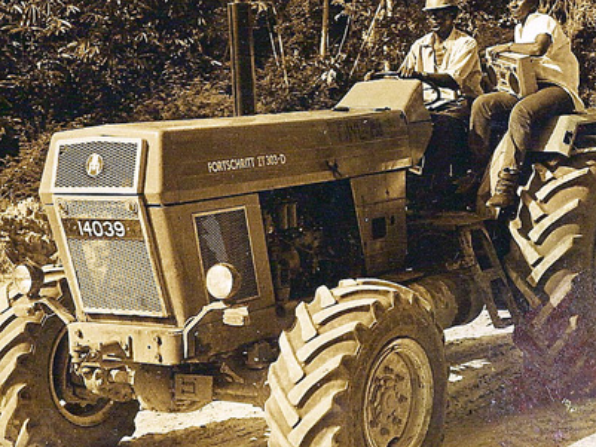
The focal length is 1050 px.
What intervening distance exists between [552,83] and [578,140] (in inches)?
18.2

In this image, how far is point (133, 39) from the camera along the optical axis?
13982 millimetres

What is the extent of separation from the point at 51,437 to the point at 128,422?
2.07 feet

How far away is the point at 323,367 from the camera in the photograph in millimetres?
5175

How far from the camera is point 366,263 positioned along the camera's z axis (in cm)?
674

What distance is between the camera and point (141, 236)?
219 inches

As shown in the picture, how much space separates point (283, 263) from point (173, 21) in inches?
353

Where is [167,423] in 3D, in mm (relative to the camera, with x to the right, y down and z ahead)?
(-921, 1413, 7403)

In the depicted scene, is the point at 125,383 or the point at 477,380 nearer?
the point at 125,383

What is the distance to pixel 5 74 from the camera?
41.7 feet

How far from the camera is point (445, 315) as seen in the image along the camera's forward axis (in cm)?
696

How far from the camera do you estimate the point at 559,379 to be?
741 centimetres

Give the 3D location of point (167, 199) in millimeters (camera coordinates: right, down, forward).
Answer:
(-677, -123, 5435)

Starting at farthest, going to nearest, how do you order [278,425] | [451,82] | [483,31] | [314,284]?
[483,31]
[451,82]
[314,284]
[278,425]

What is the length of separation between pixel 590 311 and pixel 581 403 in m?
0.69

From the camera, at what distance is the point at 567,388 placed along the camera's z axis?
7.55 metres

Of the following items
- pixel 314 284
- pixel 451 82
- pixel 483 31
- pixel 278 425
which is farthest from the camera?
pixel 483 31

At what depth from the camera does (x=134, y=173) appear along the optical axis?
5.45 m

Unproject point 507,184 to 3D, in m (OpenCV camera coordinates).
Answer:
(1.43, -0.26, 7.24)

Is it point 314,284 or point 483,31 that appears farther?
point 483,31

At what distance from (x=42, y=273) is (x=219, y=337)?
1.22 metres

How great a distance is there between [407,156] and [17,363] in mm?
2852
